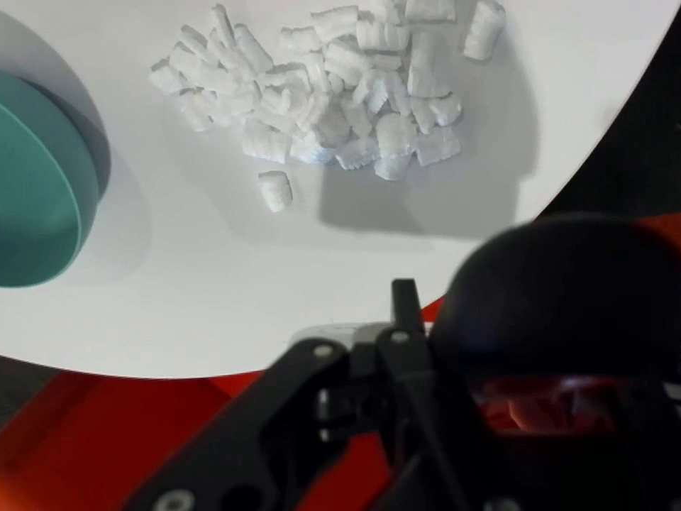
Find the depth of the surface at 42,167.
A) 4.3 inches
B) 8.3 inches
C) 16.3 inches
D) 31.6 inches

C

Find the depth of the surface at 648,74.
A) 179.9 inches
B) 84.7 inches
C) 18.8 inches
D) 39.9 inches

D

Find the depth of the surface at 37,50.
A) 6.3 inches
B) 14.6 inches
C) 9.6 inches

B

